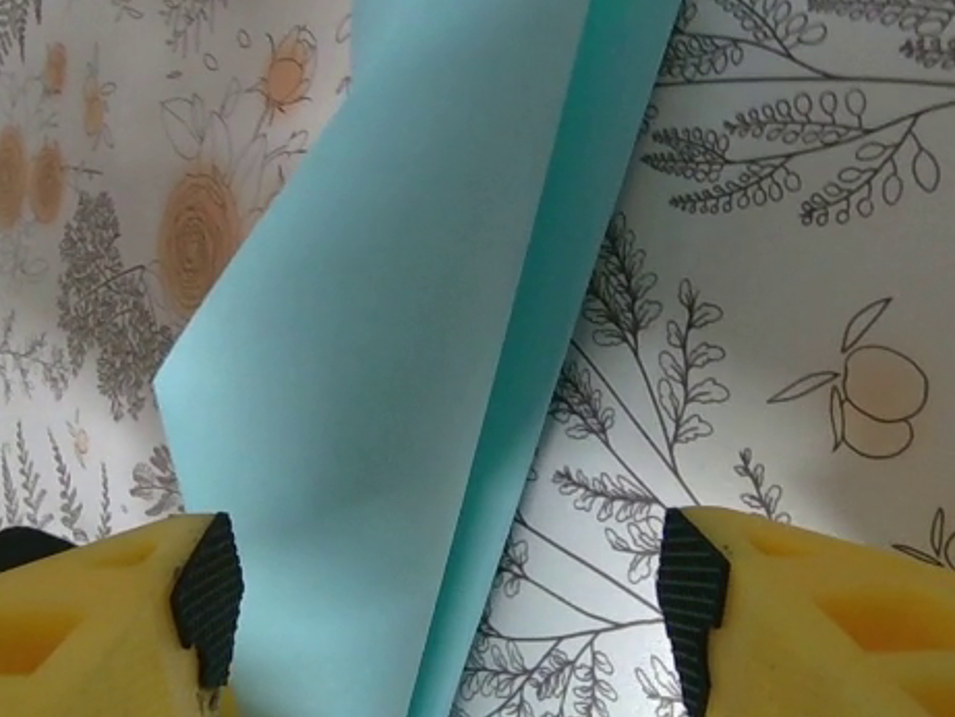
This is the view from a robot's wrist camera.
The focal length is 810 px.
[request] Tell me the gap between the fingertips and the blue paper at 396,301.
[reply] 3.7 centimeters.
